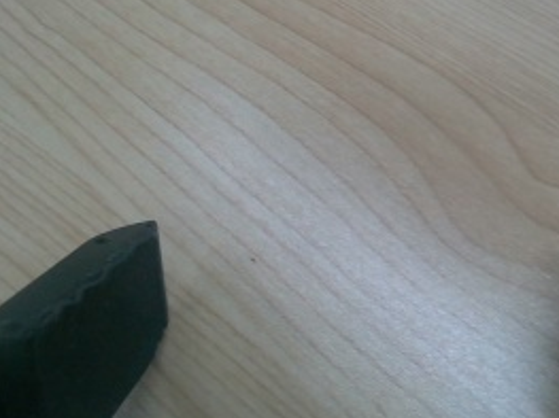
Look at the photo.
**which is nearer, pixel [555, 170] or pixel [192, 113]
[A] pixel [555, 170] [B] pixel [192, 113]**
[A] pixel [555, 170]

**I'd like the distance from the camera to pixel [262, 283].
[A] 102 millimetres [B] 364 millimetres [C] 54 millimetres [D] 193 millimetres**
[A] 102 millimetres

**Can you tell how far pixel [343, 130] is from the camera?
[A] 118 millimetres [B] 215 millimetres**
[A] 118 millimetres

